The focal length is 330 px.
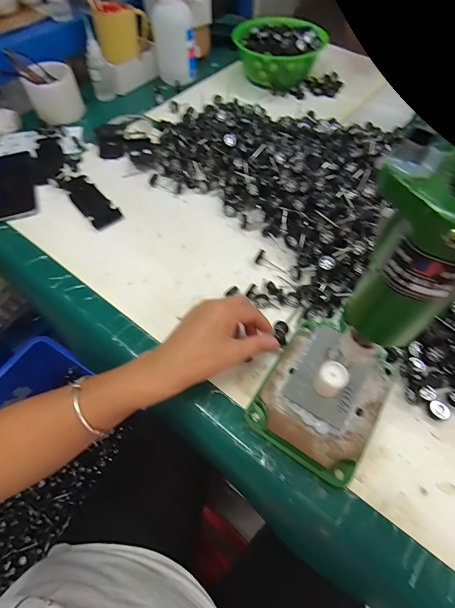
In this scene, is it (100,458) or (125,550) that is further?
(100,458)

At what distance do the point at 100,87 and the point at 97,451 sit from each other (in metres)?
0.85

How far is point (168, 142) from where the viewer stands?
594 mm

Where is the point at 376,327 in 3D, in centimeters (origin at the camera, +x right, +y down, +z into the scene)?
(9.2, 1.4, 20.5)

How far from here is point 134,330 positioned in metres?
0.40

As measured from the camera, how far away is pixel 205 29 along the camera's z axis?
0.75 meters

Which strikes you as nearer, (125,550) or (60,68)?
(125,550)

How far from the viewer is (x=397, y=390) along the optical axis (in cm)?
36.8

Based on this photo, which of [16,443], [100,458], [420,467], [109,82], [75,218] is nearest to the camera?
[16,443]

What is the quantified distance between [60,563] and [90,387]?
24.2 centimetres

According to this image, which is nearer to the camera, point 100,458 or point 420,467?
point 420,467

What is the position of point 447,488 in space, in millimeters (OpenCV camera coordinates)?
(213, 178, 319)

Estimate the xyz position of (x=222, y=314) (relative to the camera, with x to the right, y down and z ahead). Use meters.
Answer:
(-0.005, 0.010, 0.330)

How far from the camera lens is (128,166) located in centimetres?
57.5

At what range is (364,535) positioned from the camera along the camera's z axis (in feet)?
0.98

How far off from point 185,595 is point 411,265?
16.68 inches

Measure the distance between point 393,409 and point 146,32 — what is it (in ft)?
2.75

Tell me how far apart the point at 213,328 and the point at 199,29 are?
0.76m

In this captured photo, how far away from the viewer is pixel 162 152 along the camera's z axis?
0.58 metres

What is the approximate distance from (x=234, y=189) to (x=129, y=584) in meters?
0.53

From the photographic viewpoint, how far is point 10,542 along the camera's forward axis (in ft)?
2.71

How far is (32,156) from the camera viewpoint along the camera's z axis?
58.4 centimetres

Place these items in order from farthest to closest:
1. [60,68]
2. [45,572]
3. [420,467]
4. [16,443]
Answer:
[60,68], [45,572], [420,467], [16,443]
